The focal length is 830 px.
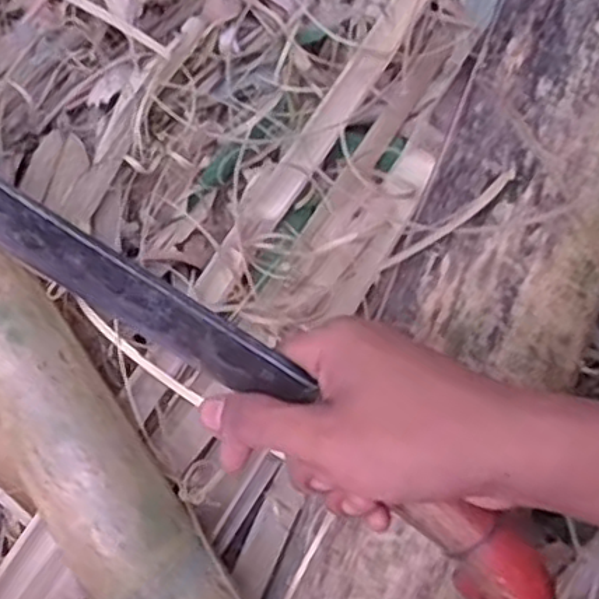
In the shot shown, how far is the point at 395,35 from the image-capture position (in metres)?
0.540

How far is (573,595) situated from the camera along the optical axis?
486 mm

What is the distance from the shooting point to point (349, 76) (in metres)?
0.534

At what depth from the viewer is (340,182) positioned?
0.526 meters

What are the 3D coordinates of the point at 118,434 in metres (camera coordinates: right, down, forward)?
(-0.096, 0.071, 0.440)

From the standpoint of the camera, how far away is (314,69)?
57.4 centimetres

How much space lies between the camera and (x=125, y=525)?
423 mm

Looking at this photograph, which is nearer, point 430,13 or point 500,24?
point 500,24

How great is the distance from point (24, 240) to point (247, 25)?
290mm

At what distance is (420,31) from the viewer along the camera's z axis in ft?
1.963

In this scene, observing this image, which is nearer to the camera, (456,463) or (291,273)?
(456,463)

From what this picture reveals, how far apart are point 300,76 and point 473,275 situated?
0.714 ft

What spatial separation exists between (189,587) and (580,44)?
0.358 m

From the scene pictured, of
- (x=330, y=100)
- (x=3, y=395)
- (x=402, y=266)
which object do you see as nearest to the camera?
(x=3, y=395)

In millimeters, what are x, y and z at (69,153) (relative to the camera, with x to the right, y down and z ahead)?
(-156, -99, 549)

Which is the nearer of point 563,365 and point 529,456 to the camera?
point 529,456

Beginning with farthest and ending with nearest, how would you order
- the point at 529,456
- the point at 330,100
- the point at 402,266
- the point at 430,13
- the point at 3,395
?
the point at 430,13 → the point at 330,100 → the point at 402,266 → the point at 3,395 → the point at 529,456

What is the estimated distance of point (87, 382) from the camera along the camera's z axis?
1.454ft

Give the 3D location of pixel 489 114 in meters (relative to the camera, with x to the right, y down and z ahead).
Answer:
(0.108, -0.106, 0.472)

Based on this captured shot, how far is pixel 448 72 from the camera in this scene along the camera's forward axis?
2.003ft

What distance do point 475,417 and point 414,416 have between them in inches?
0.84

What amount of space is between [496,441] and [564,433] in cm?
2.4

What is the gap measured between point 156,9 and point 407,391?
385mm
